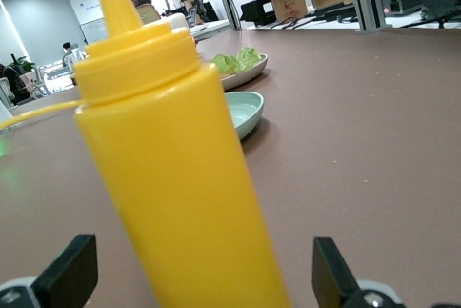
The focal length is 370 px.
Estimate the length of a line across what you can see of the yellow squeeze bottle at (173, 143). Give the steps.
Real span ~ 4.2 cm
Edge pixels: (98, 167), (232, 125)
Span in pixels = sqrt((232 - 98)**2 + (167 - 125)**2) = 140 px
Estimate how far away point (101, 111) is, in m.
0.10
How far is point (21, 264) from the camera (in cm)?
31.1
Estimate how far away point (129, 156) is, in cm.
10.1
